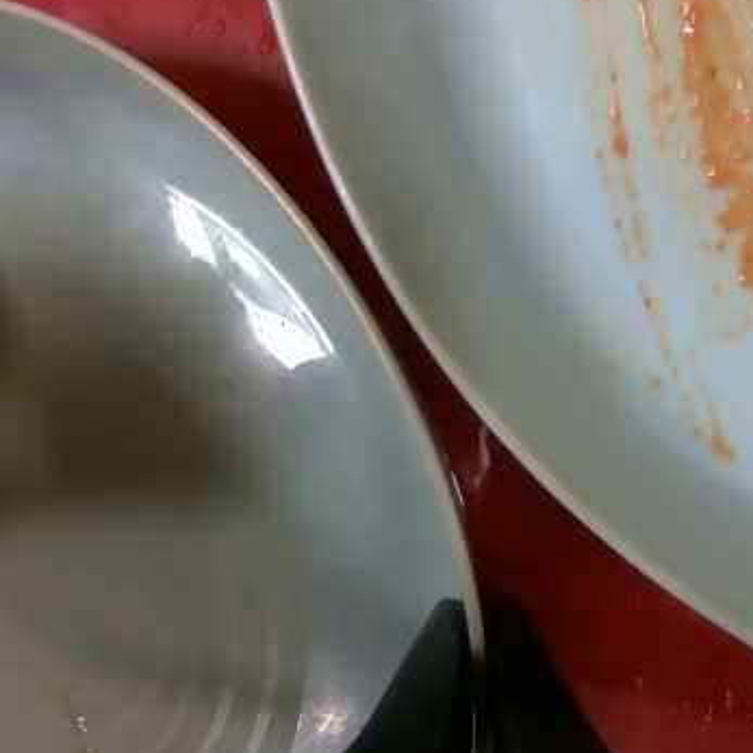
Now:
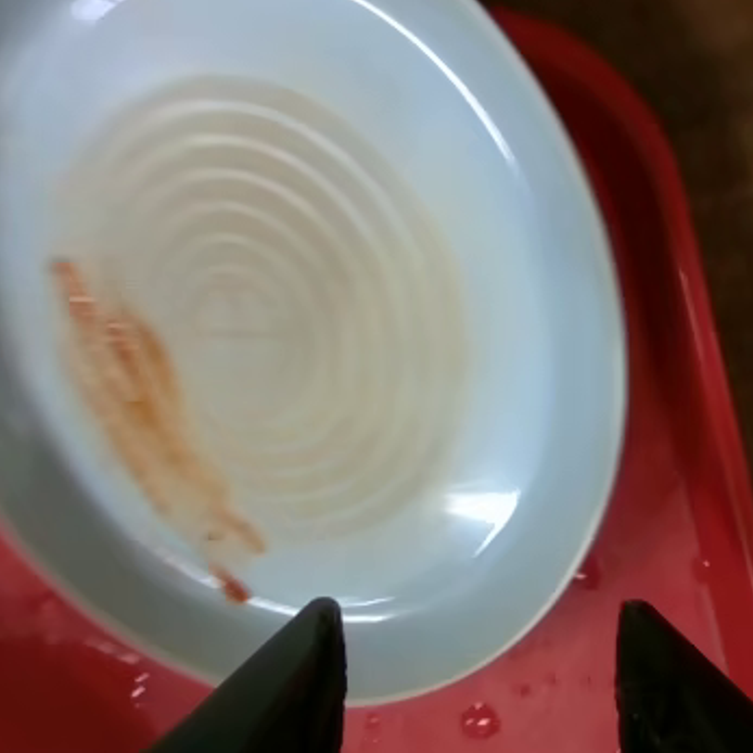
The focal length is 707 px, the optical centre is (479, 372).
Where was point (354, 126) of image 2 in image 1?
out of view
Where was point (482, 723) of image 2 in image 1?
out of view
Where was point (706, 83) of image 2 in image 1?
out of view
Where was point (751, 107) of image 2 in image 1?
out of view
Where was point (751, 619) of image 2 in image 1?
out of view
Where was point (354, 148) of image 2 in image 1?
out of view
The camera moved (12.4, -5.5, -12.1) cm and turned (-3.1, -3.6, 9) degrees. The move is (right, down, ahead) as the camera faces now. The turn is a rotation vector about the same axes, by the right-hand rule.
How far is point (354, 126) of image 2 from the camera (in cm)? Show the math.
Same point in image 1: out of view, so can't triangulate
Depth by eye ~ 14.4 cm
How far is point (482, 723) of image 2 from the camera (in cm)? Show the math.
Same point in image 1: out of view, so can't triangulate
Depth by eye ~ 18.1 cm
